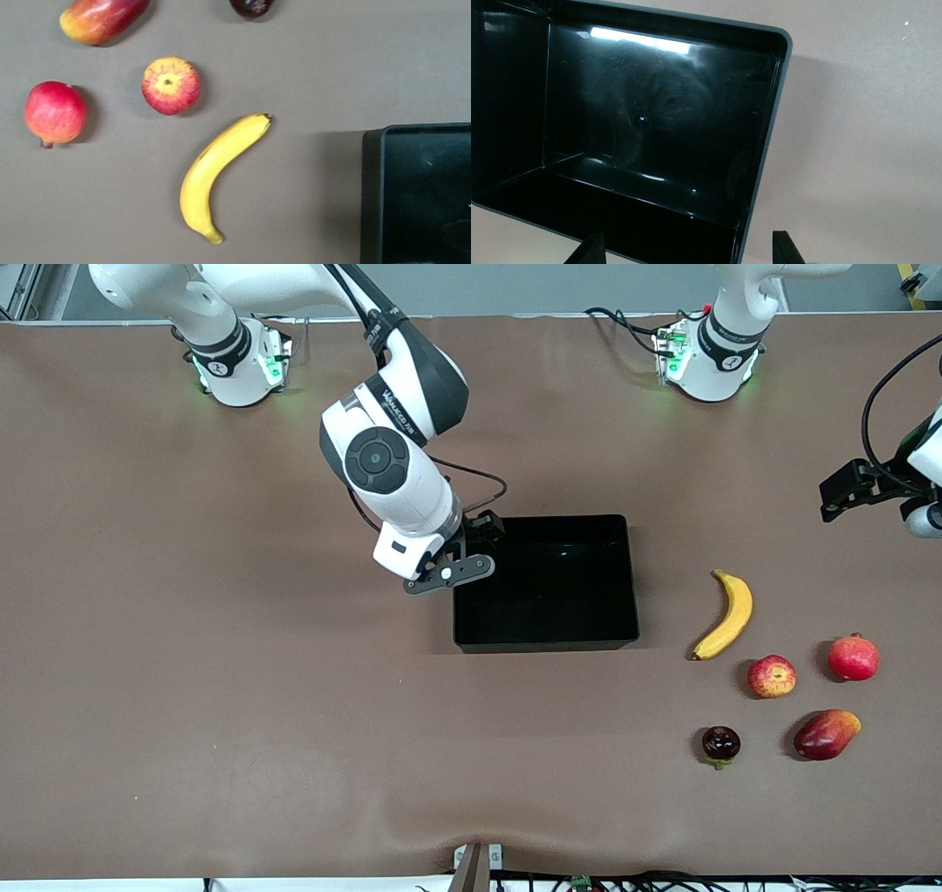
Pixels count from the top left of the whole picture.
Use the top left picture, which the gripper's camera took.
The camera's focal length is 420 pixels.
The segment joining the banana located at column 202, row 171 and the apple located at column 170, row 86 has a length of twelve centimetres.
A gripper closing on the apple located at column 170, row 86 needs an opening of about seven centimetres.
